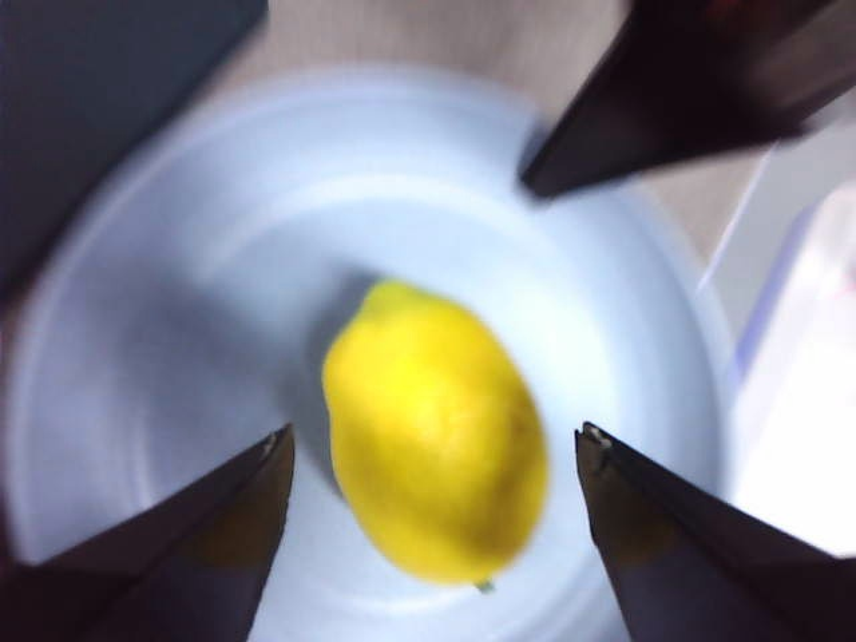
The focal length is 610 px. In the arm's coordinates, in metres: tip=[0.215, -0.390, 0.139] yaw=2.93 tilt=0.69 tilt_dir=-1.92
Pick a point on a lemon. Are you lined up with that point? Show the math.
Lemon: at (438, 447)
Spot straight below the gripper: (426, 458)
Gap right in the picture ≈ 0.003 m
Gap up in the picture ≈ 0.003 m
Picture right, in the arm's axes = (cos(yaw), sin(yaw)) = (cos(2.93), sin(2.93)) = (-0.978, 0.210)
Picture up, in the arm's axes = (-sin(yaw), cos(yaw)) = (-0.210, -0.978)
Move = gap right × picture right + gap up × picture up = 0.003 × (-0.978, 0.210) + 0.003 × (-0.210, -0.978) = (-0.004, -0.002) m
Target = tip + move = (0.215, -0.390) + (-0.004, -0.002) = (0.211, -0.392) m
Length of the move = √((-0.004)² + (-0.002)²) = 0.004 m
Lined up (within 0.02 m)? 0.004 < 0.02, so yes
